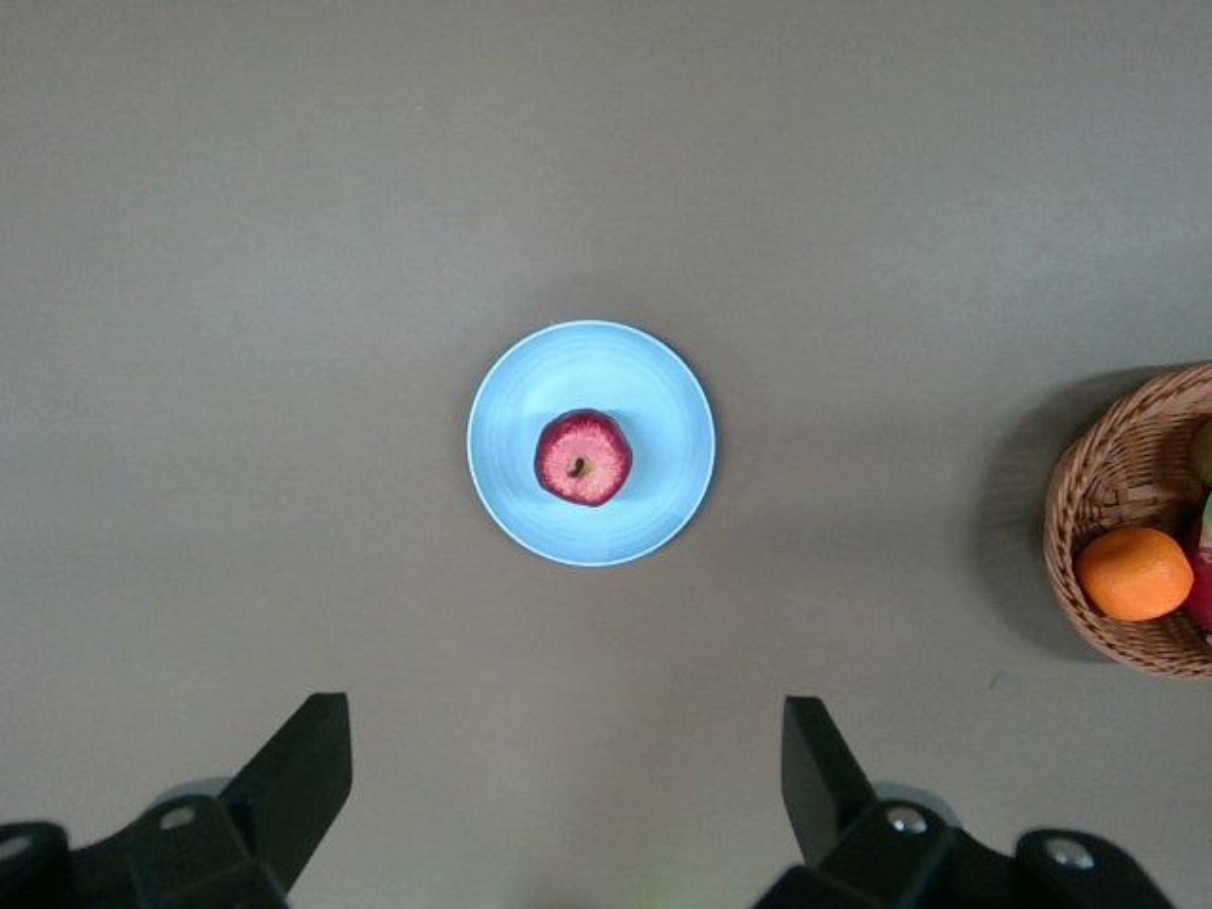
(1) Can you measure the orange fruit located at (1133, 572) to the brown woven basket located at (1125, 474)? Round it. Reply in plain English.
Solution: From the orange fruit located at (1133, 572) to the brown woven basket located at (1125, 474) it is 4in.
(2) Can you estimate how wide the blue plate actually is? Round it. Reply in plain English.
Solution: The physical width of the blue plate comes out to 8in.
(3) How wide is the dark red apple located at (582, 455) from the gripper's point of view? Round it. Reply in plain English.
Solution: The span of the dark red apple located at (582, 455) from edge to edge is 3in.
